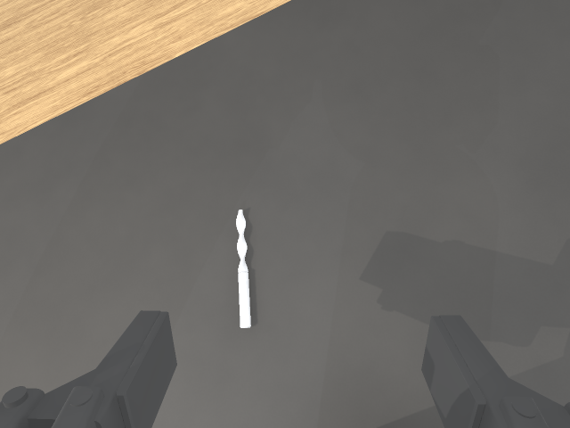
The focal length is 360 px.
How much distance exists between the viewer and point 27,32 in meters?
1.213

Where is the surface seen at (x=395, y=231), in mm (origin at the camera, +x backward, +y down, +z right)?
(-203, 10, 63)

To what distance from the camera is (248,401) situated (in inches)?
7.41

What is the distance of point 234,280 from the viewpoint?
0.209m

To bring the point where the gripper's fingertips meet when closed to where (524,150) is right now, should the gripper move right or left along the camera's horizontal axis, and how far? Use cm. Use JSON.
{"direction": "right", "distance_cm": 13.4}

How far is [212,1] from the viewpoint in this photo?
44.23 inches

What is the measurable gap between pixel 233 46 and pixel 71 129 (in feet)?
0.439

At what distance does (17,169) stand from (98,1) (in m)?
1.246

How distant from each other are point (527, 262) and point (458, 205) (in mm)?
45

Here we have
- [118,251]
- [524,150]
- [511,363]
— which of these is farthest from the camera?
[118,251]

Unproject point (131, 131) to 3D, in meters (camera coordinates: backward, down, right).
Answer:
(-0.254, -0.059, -0.109)

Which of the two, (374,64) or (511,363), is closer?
(511,363)

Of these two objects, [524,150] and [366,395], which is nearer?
[366,395]

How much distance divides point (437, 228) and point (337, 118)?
0.093 meters

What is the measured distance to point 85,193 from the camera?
0.244 m

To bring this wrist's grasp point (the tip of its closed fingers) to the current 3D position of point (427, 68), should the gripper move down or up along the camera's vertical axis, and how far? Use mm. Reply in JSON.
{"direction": "up", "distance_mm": 135}

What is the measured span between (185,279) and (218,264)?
0.022 meters

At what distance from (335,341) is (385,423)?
0.145 feet

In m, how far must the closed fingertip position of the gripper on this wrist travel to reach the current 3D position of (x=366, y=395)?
0.092

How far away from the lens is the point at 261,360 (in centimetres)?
19.3

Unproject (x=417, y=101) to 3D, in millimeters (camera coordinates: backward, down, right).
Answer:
(-226, -71, 84)

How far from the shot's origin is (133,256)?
0.224m

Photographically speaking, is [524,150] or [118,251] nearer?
[524,150]

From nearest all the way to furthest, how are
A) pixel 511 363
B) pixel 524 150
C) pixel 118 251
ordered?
1. pixel 511 363
2. pixel 524 150
3. pixel 118 251

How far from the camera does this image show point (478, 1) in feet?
0.795

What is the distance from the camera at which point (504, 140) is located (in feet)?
0.688

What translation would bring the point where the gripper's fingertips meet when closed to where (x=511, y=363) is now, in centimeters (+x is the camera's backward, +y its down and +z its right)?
(-6.2, 3.3, 10.7)
